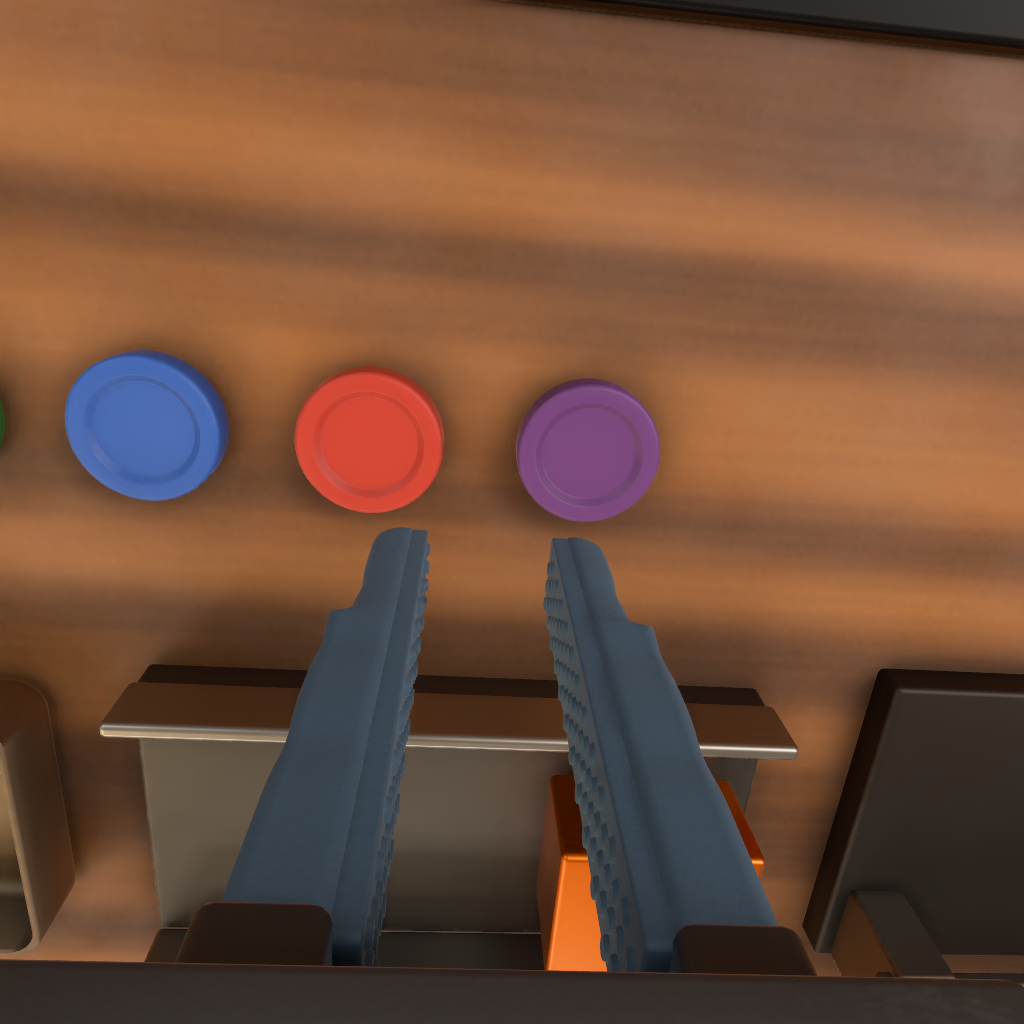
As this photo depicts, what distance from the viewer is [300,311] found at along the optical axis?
205mm

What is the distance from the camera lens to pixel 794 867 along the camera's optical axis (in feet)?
0.94

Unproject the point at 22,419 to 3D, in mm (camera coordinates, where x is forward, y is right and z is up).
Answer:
(211, -136, 26)

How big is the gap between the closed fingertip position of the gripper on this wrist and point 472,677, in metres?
0.09

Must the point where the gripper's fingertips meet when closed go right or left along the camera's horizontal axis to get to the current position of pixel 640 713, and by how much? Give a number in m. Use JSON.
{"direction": "right", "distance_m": 0.023}

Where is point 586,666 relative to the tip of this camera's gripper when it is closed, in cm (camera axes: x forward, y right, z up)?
(-5.0, 1.7, -1.2)

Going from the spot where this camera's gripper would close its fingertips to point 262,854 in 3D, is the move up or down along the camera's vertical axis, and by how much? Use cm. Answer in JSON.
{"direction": "down", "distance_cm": 2.3}

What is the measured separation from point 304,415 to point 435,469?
38mm

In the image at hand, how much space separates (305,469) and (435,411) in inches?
1.54

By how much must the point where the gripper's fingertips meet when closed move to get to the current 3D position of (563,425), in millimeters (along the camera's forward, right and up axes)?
(43, 20, 36)

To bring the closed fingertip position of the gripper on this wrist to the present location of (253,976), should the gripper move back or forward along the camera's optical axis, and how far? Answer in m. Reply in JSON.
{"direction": "back", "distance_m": 0.112}

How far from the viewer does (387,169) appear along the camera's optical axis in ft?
0.63

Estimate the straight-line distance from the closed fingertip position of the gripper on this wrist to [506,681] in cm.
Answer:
9.2

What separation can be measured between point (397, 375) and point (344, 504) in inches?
1.54

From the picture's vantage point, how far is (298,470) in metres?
0.22

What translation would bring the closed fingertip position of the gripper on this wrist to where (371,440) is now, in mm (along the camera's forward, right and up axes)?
(41, -33, 32)

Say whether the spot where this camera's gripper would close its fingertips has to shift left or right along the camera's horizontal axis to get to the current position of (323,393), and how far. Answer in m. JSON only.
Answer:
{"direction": "left", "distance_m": 0.045}

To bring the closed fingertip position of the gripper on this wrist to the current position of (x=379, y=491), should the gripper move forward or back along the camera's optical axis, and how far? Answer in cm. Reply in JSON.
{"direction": "forward", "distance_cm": 4.6}

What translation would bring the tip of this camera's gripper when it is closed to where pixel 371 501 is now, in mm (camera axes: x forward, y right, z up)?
(46, -34, 15)

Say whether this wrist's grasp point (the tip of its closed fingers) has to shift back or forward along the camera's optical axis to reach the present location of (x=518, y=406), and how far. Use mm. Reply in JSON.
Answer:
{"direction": "forward", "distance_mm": 50}
